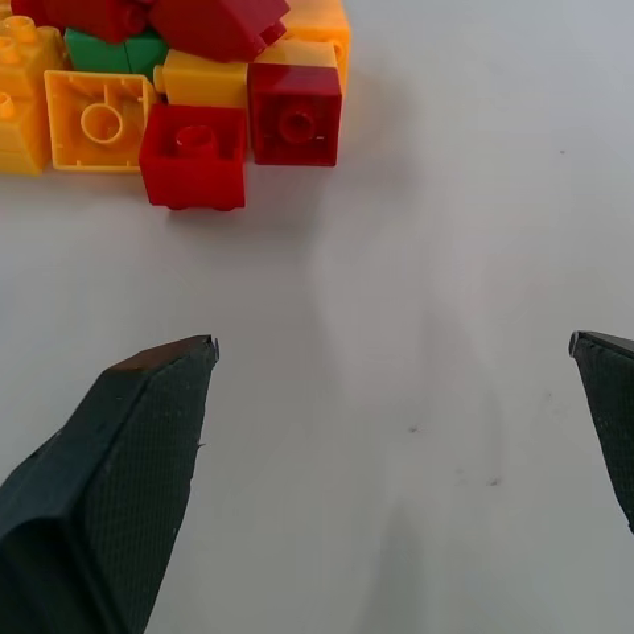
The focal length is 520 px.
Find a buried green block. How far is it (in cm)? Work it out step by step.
Location: (114, 52)
Edges: (69, 54), (165, 54)
Apparent size = 165 − 69 = 96 px
Physical size ≈ 3.0 cm
Depth = focal length × physical size / apparent size = 520 × 3.0 / 96 = 16.2 cm
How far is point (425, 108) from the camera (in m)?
0.22
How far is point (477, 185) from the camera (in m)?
0.20
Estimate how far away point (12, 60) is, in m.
0.16
